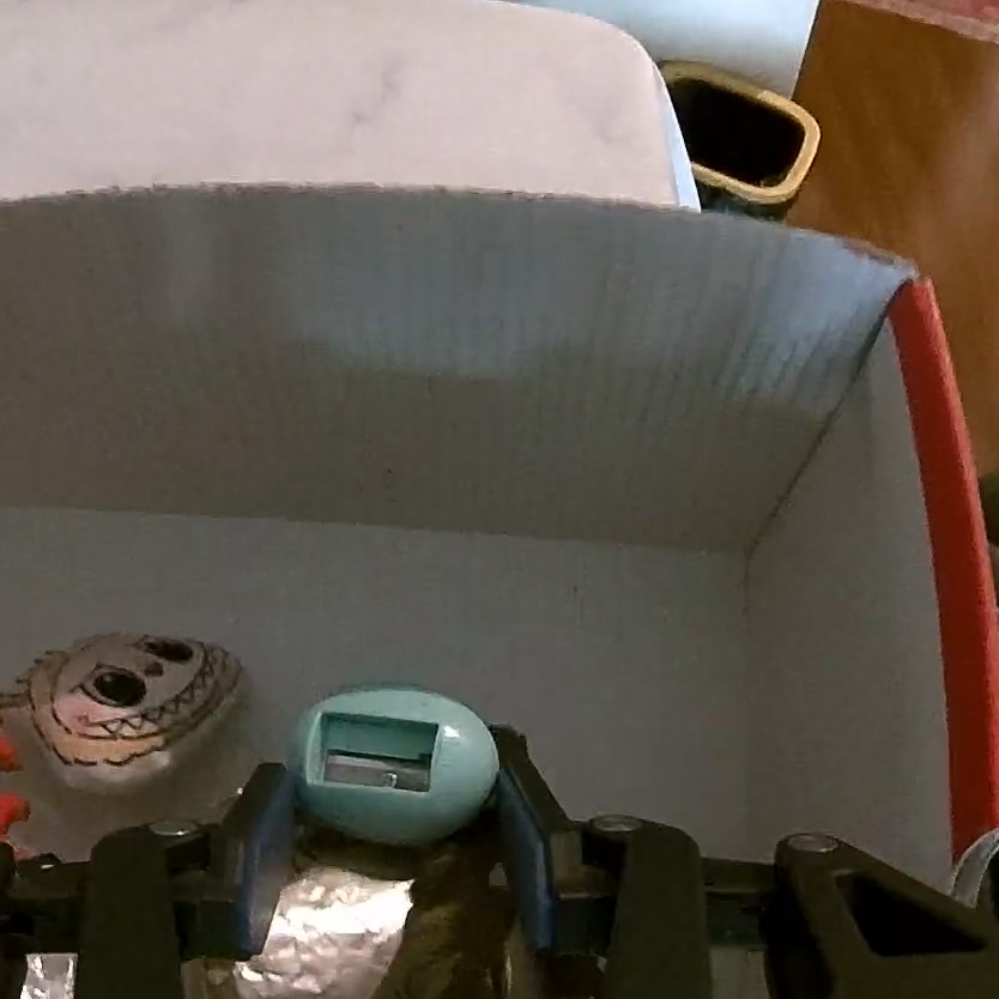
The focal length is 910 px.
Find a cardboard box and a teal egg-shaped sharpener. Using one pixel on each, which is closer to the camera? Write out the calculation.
Cardboard box: at (631, 483), depth ~ 19.8 cm
Teal egg-shaped sharpener: at (392, 764), depth ~ 13.2 cm
Compare the depths: 13.2 < 19.8
Closer to the camera: teal egg-shaped sharpener
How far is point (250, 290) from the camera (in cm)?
15.8
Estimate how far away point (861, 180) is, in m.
1.26
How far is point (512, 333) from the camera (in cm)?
16.3
